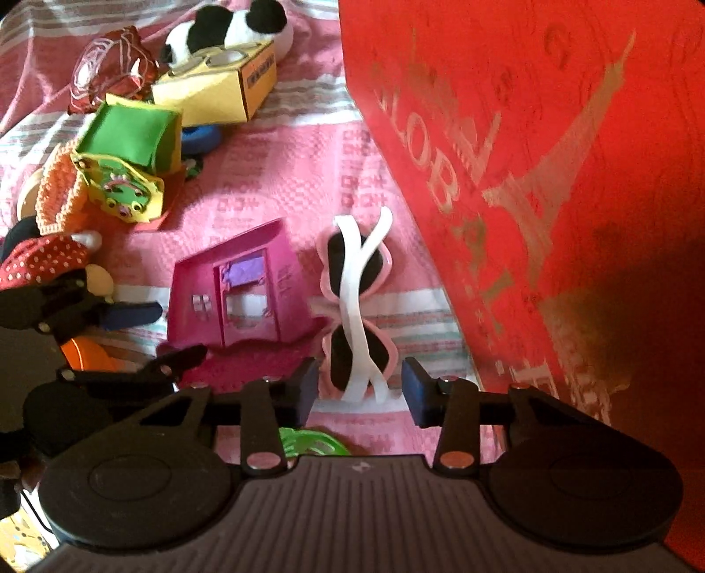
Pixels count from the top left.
Operator: Check whether the surface at <294, 121> lies at a greater depth than the surface at <198, 257>.
Robot: Yes
Operator: Check whether the surface at <358, 244> lies at a greater depth than the surface at <153, 241>.
Robot: No
Operator: Check whether the surface at <406, 311> lies at a greater depth than the surface at <636, 325>.
Robot: Yes
Operator: How far is the surface at <294, 121> located from the surface at <358, 244>? [cm] Leave out the unit.
Robot: 17.4
Operator: Compute the depth of the surface at <285, 389> in camera coordinates. [cm] Leave out the unit.
Robot: 8.9
Operator: Based on this photo, what's the distance between the surface at <153, 241> and the surface at <636, 325>? [cm] Leave out the unit.
Robot: 33.4
